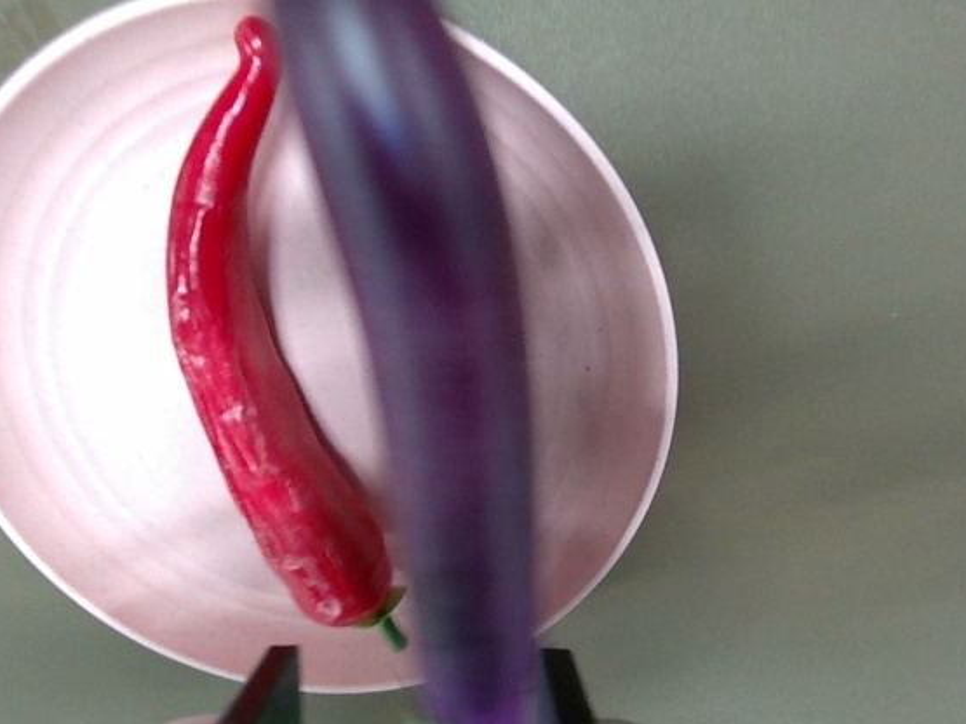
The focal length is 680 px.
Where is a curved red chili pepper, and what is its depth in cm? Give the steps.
Pixel: (254, 399)
Edge pixels: (205, 114), (323, 623)
Size in the image = √((323 - 205)² + (623 - 114)²) = 522 px
Actual size ≈ 13.4 cm
Depth = focal length × actual size / size in the image = 680 × 13.4 / 522 = 17.5 cm
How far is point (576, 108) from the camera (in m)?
0.170
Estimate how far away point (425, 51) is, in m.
0.148
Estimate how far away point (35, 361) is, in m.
0.182
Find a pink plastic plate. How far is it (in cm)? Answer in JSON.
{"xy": [6, 399], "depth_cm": 18.3}
